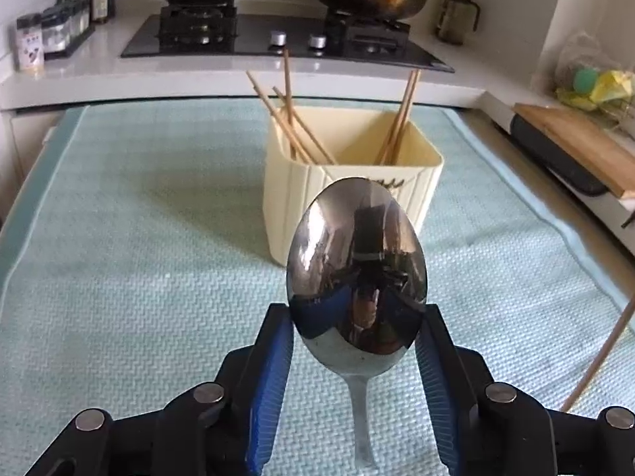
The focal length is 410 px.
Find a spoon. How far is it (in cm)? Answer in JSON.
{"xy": [356, 276], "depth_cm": 10.8}
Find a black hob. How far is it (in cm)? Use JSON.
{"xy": [177, 29], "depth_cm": 80.3}
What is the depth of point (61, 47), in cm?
64.2
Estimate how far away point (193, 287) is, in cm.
36.8
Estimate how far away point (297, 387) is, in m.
0.31
